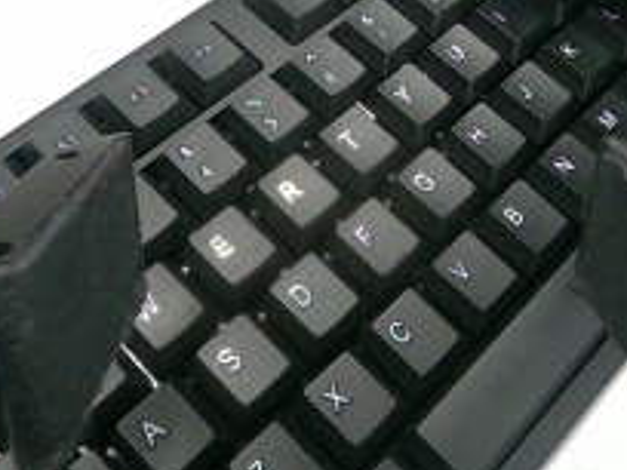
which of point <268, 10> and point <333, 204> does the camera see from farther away Point <268, 10>
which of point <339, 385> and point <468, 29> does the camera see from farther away Point <468, 29>
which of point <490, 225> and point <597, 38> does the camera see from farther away Point <597, 38>
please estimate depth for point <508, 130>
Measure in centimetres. 15.4 cm
